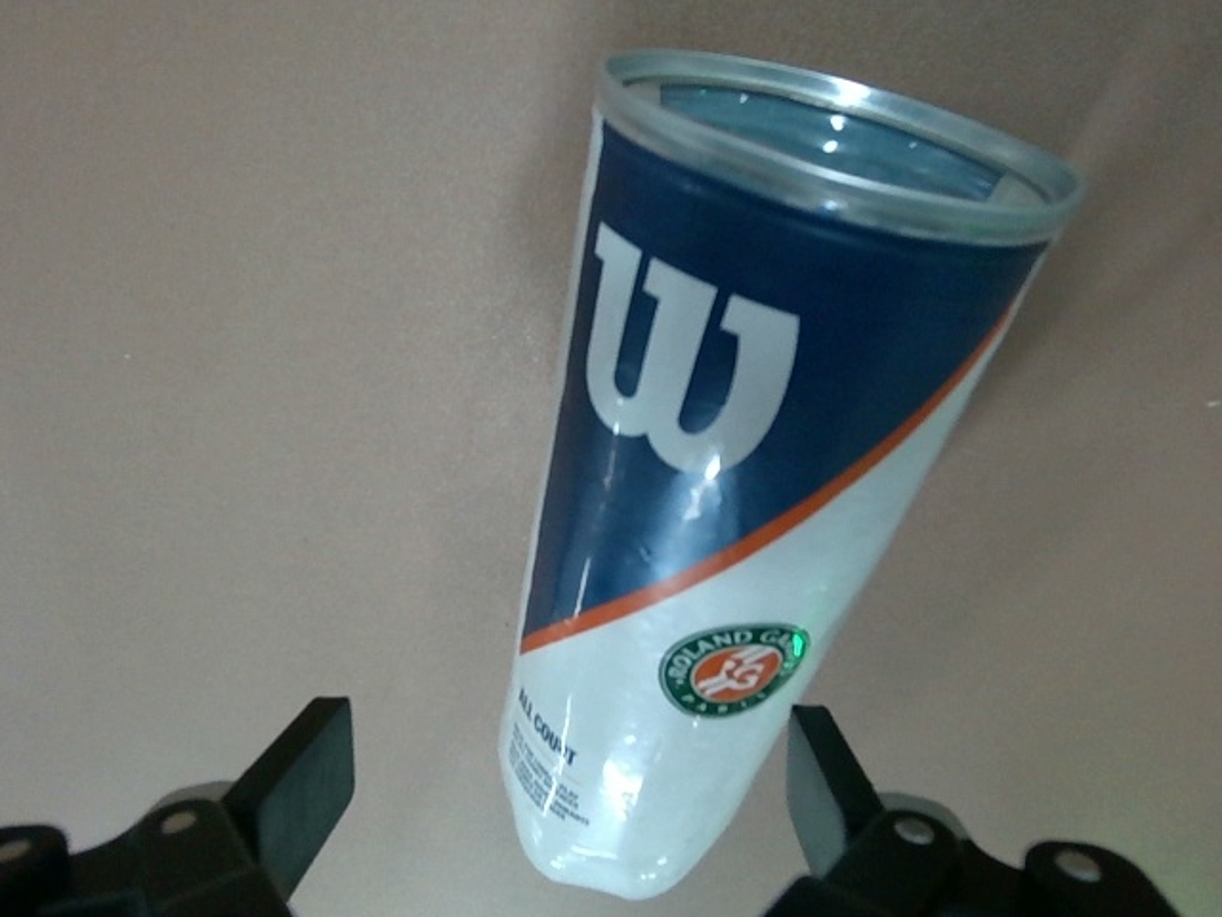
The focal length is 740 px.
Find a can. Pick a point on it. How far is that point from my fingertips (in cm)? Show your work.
Where the fingertips would meet: pixel (570, 746), depth ≈ 16.4 cm
Can: pixel (764, 480), depth ≈ 11.2 cm
Forward = object depth - fingertip depth = 11.2 - 16.4 = -5.2 cm
Right of the fingertips ≈ 3.3 cm
Down from the fingertips ≈ -6.0 cm
Total distance = √(forward² + right² + down²) = √((-5.2)² + 3.3² + (-6.0)²) = 8.6 cm
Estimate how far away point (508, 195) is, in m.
0.168
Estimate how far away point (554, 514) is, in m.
0.144
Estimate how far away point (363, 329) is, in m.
0.197
